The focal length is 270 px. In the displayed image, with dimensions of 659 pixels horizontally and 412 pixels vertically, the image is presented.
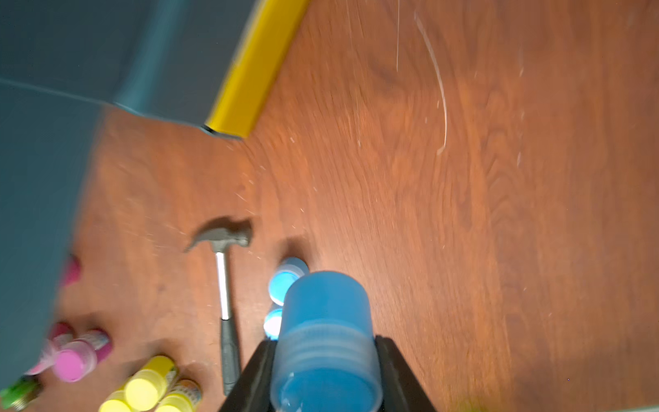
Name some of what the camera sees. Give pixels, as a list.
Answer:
- blue paint can [321, 298]

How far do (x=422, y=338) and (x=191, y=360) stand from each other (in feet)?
0.79

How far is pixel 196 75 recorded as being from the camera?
0.457ft

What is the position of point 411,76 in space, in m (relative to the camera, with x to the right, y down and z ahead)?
(0.072, -0.107, 0.240)

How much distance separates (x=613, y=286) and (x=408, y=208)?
0.676 ft

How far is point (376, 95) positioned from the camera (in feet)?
0.80

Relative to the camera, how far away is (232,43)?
0.16 metres

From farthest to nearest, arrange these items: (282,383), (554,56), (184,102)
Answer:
(554,56)
(184,102)
(282,383)

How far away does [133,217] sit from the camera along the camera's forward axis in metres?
0.27

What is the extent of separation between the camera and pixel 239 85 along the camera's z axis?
183 millimetres

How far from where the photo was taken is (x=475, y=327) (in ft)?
0.89

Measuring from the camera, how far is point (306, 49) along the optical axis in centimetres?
24.2

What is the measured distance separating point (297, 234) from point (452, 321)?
0.566 feet

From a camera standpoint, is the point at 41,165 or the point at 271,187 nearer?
the point at 41,165

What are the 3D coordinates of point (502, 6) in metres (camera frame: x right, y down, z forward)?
(0.145, -0.156, 0.228)

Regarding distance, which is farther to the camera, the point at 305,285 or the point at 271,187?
the point at 271,187

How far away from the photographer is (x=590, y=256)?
25.9 centimetres

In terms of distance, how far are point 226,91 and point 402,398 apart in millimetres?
177
